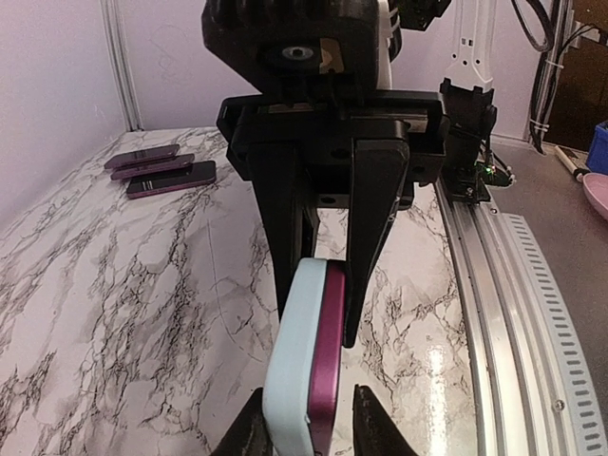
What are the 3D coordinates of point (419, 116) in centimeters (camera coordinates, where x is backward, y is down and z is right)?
(-12.2, -4.9, 4.6)

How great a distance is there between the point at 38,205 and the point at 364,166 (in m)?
0.632

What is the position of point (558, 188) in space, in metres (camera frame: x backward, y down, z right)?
(-0.451, -0.082, 0.443)

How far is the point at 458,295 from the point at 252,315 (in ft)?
0.647

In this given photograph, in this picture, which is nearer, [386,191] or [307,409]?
[307,409]

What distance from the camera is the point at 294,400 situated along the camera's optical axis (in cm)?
7.3

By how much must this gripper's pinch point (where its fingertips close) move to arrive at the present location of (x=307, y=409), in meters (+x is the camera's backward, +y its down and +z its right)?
(0.020, -0.009, -0.002)

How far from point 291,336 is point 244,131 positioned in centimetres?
8.5

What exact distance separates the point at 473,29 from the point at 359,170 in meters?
0.367

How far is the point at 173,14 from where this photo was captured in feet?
1.893

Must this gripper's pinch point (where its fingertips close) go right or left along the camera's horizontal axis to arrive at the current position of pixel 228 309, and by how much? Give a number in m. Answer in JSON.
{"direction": "left", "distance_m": 0.077}

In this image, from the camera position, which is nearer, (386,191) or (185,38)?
(386,191)

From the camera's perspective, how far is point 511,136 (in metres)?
0.623

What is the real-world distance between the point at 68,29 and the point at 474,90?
80.4 centimetres

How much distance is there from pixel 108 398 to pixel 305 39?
0.939 ft

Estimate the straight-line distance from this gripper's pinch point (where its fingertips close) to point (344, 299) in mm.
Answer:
36

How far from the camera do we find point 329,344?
0.293 ft

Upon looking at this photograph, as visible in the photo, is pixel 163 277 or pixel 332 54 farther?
pixel 163 277

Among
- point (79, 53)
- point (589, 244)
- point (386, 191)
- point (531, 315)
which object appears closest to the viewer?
point (386, 191)

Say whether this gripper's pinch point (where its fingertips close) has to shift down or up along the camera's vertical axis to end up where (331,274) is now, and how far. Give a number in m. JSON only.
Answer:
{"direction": "up", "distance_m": 0.039}

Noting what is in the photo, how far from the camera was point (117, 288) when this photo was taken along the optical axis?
0.304 meters

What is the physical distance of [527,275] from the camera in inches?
11.90

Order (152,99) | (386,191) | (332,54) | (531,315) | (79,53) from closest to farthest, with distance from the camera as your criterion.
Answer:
1. (332,54)
2. (386,191)
3. (531,315)
4. (79,53)
5. (152,99)

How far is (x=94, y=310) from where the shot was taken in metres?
0.280

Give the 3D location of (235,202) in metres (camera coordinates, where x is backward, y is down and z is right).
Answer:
(-0.421, -0.043, -0.100)

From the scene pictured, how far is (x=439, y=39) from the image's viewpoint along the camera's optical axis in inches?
20.76

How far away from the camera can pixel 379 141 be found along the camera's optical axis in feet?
0.381
